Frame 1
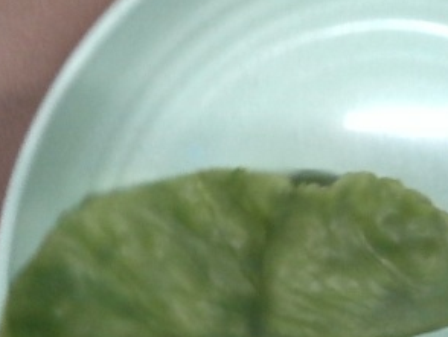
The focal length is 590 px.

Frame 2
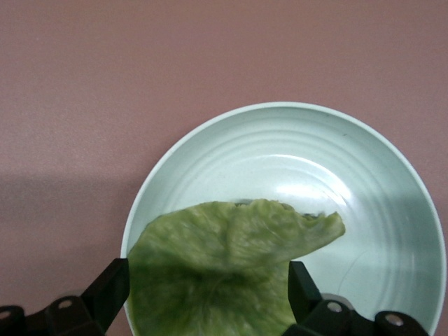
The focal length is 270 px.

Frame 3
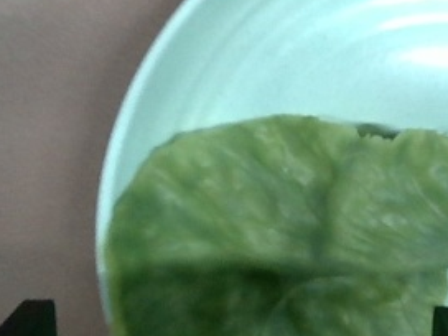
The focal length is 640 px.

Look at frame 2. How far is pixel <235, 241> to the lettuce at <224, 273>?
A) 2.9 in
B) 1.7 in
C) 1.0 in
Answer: C) 1.0 in
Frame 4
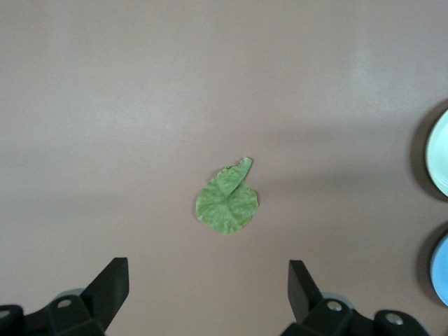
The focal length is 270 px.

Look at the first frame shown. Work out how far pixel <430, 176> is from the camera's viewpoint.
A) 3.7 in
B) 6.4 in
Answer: B) 6.4 in
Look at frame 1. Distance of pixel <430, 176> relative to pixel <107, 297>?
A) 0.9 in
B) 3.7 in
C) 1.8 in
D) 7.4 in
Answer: B) 3.7 in
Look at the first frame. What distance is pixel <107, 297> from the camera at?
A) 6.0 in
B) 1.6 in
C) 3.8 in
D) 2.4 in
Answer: A) 6.0 in
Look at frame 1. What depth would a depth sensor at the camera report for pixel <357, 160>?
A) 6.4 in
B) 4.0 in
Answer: A) 6.4 in
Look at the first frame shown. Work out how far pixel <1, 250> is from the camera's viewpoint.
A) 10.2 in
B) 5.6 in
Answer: B) 5.6 in
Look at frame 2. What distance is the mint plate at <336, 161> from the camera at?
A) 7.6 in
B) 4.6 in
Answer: A) 7.6 in
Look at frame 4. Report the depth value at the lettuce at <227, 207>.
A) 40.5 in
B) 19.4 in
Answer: B) 19.4 in
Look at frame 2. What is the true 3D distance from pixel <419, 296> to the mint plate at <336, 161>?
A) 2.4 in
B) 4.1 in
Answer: B) 4.1 in
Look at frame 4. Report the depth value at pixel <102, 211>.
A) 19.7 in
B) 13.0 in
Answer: A) 19.7 in
